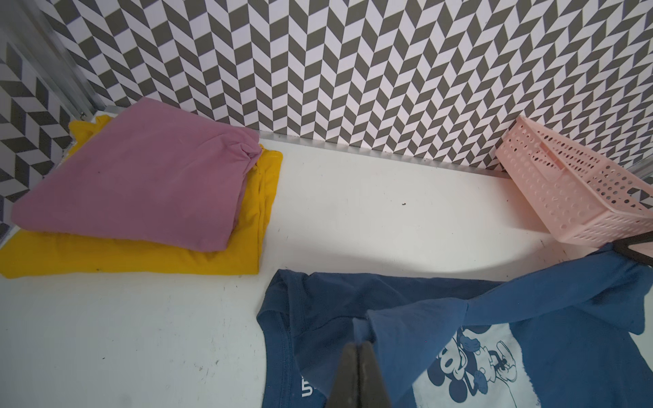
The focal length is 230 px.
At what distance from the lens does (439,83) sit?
385 mm

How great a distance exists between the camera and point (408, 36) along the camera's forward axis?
1.075 feet

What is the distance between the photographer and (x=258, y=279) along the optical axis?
0.30 m

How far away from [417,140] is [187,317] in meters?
0.47

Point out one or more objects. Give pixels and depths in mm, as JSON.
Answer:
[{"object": "folded yellow t-shirt", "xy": [141, 258], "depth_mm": 256}, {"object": "pink perforated plastic basket", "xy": [565, 190], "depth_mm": 399}, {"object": "folded mauve-pink t-shirt", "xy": [141, 177], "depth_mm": 269}]

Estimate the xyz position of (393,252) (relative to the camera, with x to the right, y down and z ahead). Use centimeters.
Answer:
(9.0, 5.9, 37.5)

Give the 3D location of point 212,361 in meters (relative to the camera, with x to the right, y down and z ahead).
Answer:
(-0.139, 0.152, 0.249)

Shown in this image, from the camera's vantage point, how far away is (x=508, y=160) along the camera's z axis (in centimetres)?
48.2

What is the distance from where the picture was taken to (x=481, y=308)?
0.985ft

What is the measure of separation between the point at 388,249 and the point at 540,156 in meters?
0.34

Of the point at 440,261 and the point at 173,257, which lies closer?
the point at 173,257

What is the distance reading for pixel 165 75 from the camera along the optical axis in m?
0.35

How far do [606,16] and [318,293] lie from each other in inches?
20.81

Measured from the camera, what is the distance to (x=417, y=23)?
31.5 cm

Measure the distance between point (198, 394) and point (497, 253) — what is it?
1.620ft

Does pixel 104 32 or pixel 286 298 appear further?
pixel 104 32

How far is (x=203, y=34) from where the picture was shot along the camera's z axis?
31.6 centimetres

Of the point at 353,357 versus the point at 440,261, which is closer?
the point at 353,357
